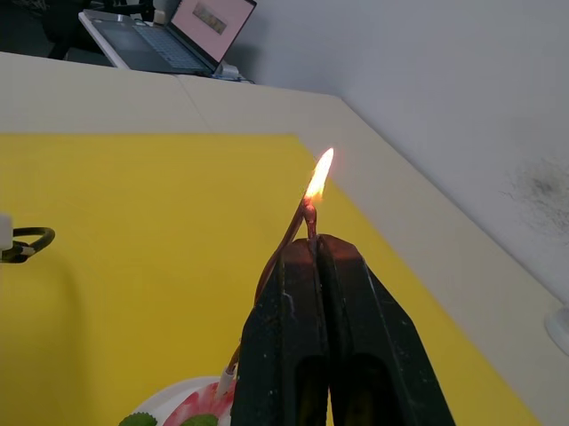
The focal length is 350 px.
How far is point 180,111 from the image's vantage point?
49.2 centimetres

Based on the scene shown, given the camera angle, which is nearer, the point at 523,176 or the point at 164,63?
the point at 523,176

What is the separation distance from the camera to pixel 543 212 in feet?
1.729

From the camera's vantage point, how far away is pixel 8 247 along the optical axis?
0.620 ft

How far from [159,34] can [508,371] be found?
4.013 ft

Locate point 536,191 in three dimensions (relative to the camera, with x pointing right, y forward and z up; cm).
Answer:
(39.5, 53.3, 2.9)

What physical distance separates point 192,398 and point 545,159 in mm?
591

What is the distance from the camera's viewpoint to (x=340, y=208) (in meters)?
0.449

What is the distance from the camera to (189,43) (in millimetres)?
1088

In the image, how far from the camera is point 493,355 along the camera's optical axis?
14.50 inches

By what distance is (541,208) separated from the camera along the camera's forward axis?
20.82 inches

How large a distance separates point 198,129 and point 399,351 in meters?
0.455

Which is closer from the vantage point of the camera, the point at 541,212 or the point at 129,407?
the point at 129,407

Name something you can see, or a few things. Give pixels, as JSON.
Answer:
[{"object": "flame", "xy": [318, 173]}, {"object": "short match", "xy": [309, 222]}, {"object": "thin wavy candle", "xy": [235, 358]}]

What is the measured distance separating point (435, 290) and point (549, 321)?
18.2cm

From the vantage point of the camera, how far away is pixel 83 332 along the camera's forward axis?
21.7 cm

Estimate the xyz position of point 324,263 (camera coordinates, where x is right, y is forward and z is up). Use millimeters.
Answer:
(9, 80, -12)

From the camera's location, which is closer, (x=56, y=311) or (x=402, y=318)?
(x=402, y=318)
